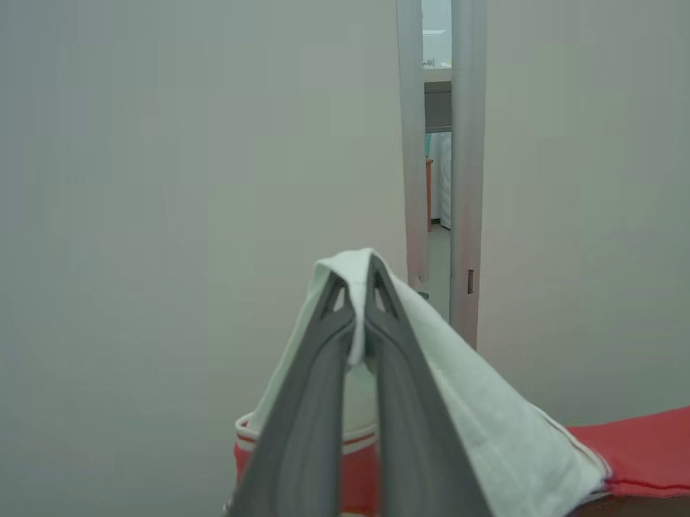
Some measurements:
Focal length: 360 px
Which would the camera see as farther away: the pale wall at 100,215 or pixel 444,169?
pixel 444,169
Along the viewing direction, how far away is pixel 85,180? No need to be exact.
367 mm
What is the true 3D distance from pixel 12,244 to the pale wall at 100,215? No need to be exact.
98 mm
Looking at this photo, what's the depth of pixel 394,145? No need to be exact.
420 mm
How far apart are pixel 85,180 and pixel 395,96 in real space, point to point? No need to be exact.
351 mm
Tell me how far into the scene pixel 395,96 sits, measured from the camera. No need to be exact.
405 mm
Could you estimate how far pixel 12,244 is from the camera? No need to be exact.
369 mm
